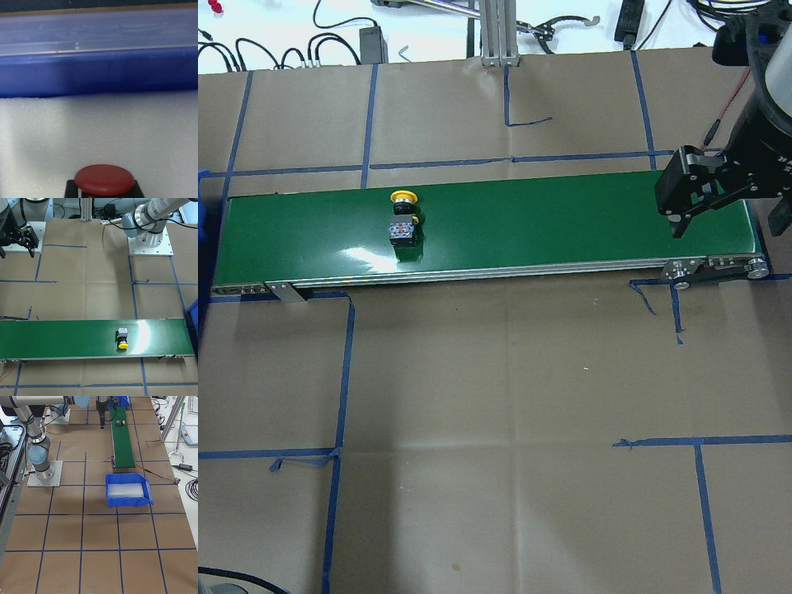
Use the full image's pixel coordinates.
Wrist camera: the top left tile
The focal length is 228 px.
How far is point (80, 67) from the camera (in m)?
0.131
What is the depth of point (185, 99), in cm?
16.2
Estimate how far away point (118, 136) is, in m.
0.164
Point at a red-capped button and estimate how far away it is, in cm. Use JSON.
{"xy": [105, 179], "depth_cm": 13.0}
